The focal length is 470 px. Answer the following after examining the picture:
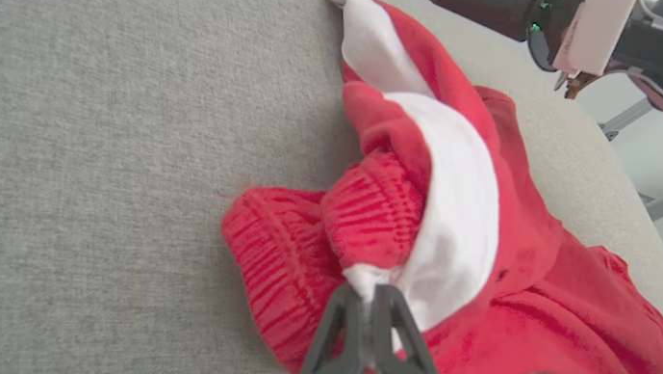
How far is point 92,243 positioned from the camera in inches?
6.02

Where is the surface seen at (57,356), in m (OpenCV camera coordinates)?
(-0.077, 0.047, 0.132)

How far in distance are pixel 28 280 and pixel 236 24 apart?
6.36 inches

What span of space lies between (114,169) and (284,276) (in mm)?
77

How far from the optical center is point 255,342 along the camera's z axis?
166 mm

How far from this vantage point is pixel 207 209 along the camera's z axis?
0.18 metres

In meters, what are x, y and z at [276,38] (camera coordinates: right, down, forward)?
(-0.028, -0.078, 0.268)

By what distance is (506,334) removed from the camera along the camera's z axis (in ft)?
0.74

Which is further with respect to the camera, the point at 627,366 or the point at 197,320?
the point at 627,366

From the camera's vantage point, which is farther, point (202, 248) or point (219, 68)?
point (219, 68)

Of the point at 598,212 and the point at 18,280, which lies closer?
the point at 18,280

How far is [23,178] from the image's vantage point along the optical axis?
151mm

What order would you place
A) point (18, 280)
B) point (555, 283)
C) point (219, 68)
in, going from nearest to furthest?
point (18, 280)
point (219, 68)
point (555, 283)

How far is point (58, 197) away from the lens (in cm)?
15.4

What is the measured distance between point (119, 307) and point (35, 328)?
0.075 feet

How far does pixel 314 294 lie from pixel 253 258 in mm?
27

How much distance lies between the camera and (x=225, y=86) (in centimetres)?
22.4

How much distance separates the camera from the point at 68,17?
19.5 cm

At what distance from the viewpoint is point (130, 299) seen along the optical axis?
0.15 m

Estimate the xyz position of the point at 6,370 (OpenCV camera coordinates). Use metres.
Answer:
(-0.086, 0.048, 0.124)

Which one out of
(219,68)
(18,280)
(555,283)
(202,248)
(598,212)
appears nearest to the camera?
(18,280)

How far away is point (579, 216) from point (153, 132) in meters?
0.37
